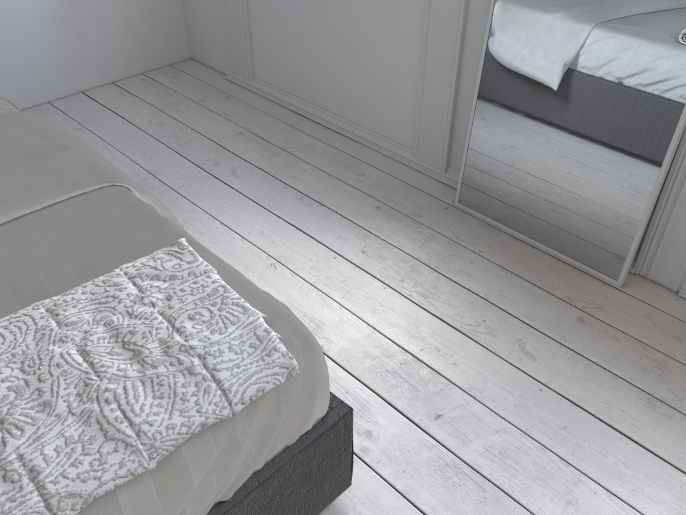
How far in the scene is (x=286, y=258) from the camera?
214cm

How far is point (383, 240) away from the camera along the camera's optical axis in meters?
2.23

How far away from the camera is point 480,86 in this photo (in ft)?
6.96

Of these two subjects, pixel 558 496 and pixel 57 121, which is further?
pixel 57 121

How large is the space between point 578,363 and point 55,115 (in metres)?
2.55

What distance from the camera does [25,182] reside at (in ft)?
4.77

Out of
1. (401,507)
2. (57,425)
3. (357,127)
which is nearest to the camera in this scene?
(57,425)

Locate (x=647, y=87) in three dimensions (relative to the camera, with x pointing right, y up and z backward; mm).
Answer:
(842, 469, -1739)

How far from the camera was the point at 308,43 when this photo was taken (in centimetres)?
280

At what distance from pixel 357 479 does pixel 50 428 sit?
798mm

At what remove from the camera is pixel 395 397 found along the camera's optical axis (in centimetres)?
168

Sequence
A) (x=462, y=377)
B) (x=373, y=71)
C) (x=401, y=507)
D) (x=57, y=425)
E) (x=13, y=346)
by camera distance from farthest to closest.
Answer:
(x=373, y=71)
(x=462, y=377)
(x=401, y=507)
(x=13, y=346)
(x=57, y=425)

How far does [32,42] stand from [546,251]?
248 centimetres

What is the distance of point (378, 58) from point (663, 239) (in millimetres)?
1272

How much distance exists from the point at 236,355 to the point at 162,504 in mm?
246

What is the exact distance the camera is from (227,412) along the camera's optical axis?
0.99 metres

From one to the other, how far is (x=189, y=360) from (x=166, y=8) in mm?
2844

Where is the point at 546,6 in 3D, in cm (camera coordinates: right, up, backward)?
(60, 74, -186)

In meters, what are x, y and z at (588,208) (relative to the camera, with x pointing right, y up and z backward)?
(0.78, 0.16, -2.01)

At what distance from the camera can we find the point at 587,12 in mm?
1777

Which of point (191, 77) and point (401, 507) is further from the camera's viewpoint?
point (191, 77)

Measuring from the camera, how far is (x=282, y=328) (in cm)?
114
